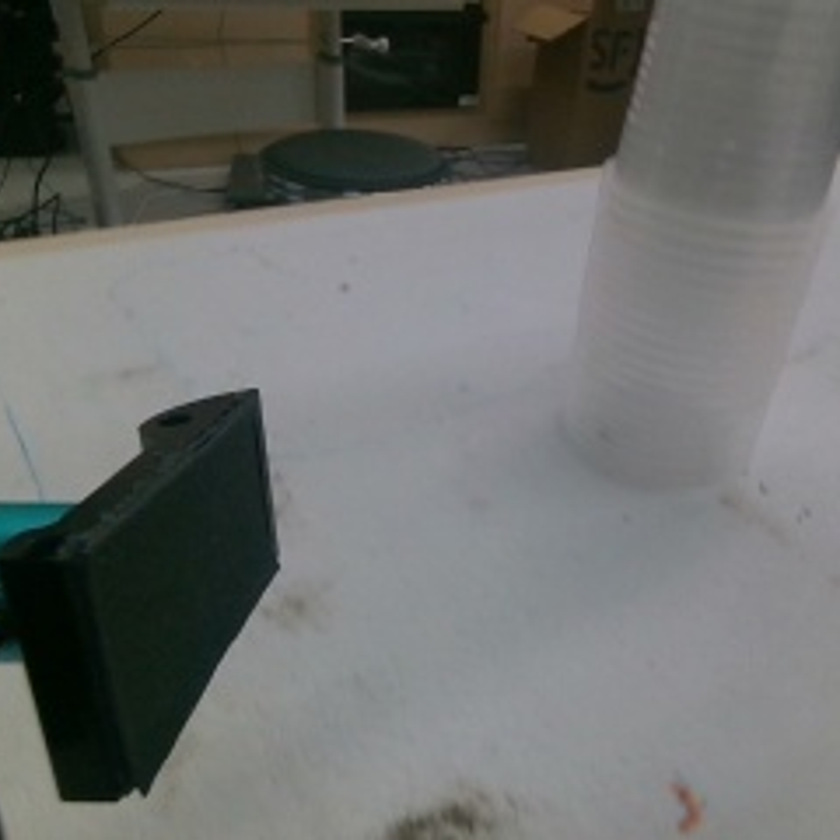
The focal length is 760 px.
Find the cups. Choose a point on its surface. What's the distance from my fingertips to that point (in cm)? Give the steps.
Where the fingertips would meet: pixel (590, 470), depth ≈ 11.4 cm
Cups: pixel (701, 264), depth ≈ 21.6 cm
Forward = object depth - fingertip depth = 21.6 - 11.4 = 10.2 cm
Right of the fingertips ≈ 4.0 cm
Down from the fingertips ≈ -5.2 cm
Straight-line distance = √(forward² + right² + down²) = √(10.2² + 4.0² + (-5.2)²) = 12.1 cm
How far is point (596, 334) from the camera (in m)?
0.246
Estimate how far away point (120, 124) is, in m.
1.640
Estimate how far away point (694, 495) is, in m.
0.255
